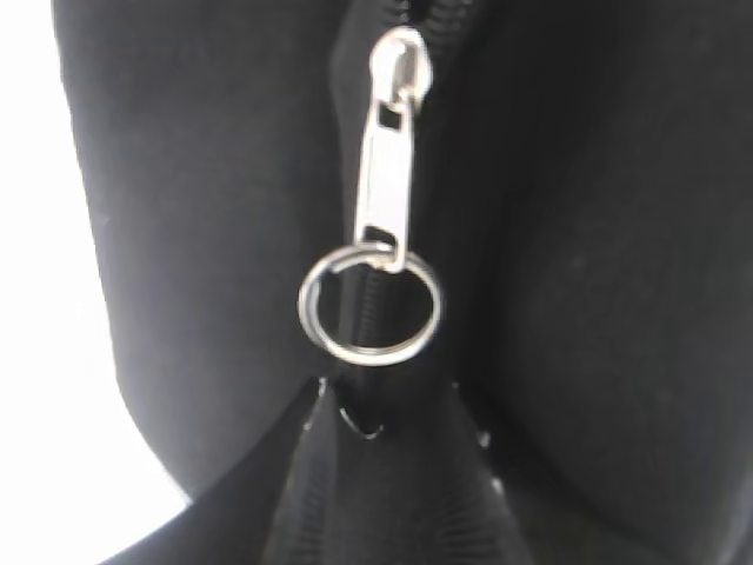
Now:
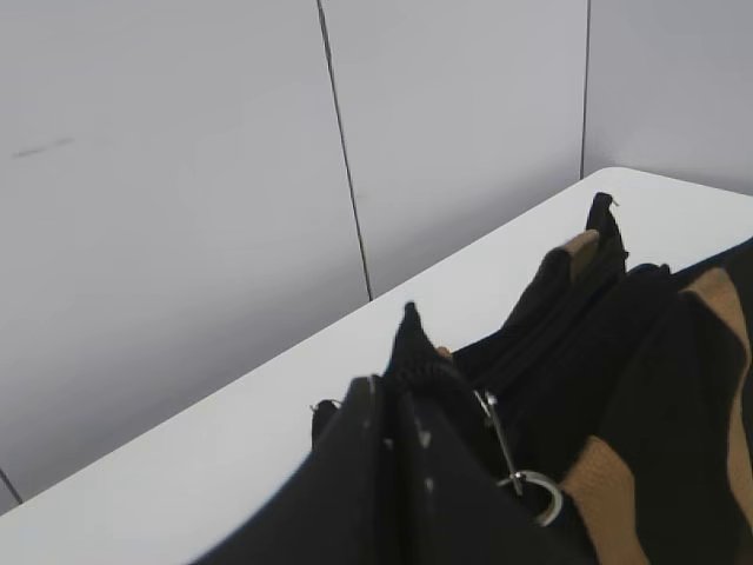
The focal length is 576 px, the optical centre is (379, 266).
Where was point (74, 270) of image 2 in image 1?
out of view
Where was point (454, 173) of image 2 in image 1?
out of view
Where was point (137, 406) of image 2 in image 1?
out of view
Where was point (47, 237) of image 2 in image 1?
out of view
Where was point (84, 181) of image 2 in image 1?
out of view
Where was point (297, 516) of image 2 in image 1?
on the gripper
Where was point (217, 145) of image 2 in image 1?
out of view
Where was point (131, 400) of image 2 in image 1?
out of view
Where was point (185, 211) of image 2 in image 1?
out of view
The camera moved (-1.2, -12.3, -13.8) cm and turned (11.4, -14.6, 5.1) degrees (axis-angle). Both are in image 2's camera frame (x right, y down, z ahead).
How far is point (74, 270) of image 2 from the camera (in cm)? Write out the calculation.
Same point in image 1: out of view, so can't triangulate
Depth ≈ 50.5 cm
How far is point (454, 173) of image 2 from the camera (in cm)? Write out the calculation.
Same point in image 1: out of view, so can't triangulate
Depth ≈ 75.4 cm
